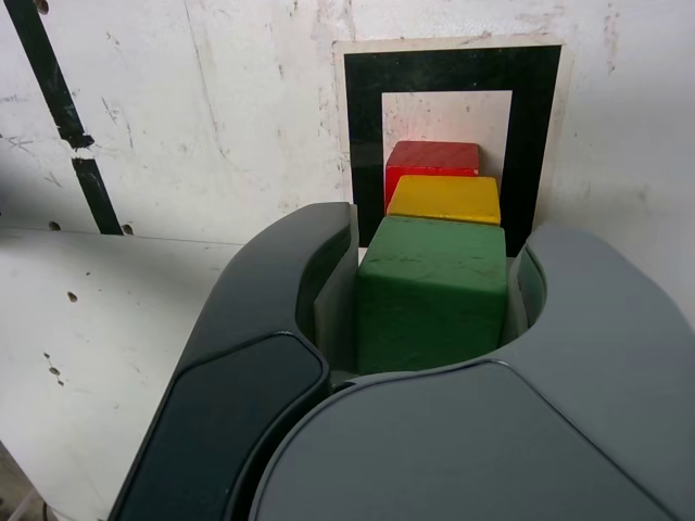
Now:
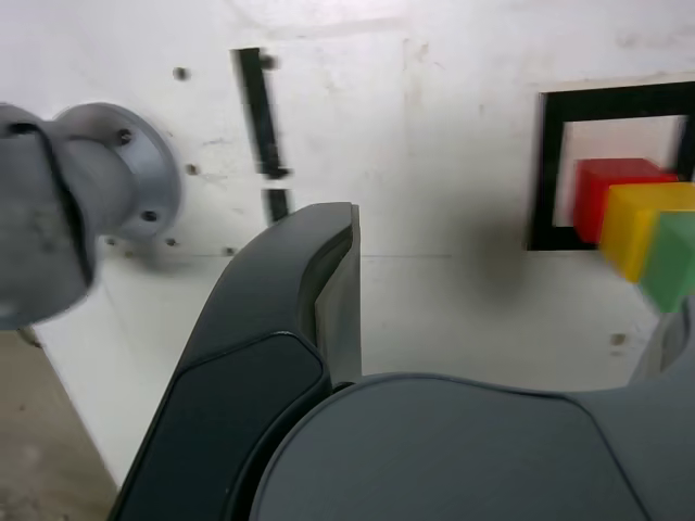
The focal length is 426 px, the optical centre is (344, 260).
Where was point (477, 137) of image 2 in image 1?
[282, 106]
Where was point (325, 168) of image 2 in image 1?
[128, 137]
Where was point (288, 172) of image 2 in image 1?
[92, 139]
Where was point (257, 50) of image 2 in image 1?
out of view
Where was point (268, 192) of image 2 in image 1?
[77, 162]
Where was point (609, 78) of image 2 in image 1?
[424, 37]
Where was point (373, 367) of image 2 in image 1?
hidden
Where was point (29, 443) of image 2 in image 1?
hidden
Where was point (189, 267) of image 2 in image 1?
[20, 240]
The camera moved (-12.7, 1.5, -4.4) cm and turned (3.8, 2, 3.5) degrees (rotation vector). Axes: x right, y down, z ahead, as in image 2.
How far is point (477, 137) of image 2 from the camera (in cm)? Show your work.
Same point in image 1: (282, 106)
Lens distortion: small
With the camera's turn undone = (282, 106) rotated by (-3.8, -2, -3.5) degrees = (260, 141)
Shift in x = 260 - 477 = -217 px
Pixels from centre = 260 - 344 = -84 px
Depth = (focal length · move right - pixels from centre · move ahead) / shift = (426 · (-12.7) - (-84) · (-4.4)) / (-217) = (-5410.2 - 369.6) / (-217) = -5779.8 / (-217) = 26.6 cm
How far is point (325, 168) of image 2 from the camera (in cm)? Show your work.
Same point in image 1: (128, 137)
Lens distortion: small
With the camera's turn undone = (128, 137) rotated by (-3.8, -2, -3.5) degrees = (106, 179)
Shift in x = 106 - 325 = -219 px
Pixels from centre = 106 - 344 = -238 px
Depth = (focal length · move right - pixels from centre · move ahead) / shift = (426 · (-12.7) - (-238) · (-4.4)) / (-219) = (-5410.2 - 1047.2) / (-219) = -6457.4 / (-219) = 29.5 cm
